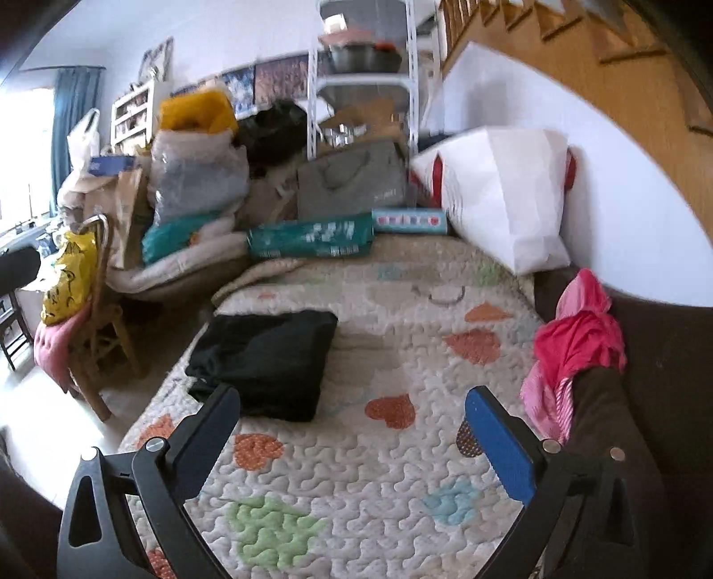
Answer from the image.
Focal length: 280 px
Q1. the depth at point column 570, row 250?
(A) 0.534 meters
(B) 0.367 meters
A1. A

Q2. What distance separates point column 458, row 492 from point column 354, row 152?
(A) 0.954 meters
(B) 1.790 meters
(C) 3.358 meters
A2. A

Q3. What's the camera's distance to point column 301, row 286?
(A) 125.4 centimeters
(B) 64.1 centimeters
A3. B

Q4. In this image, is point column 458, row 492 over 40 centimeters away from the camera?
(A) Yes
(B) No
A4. B

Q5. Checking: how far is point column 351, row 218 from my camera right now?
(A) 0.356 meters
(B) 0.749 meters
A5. B

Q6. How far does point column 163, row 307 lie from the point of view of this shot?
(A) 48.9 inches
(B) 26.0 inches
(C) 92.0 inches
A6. A

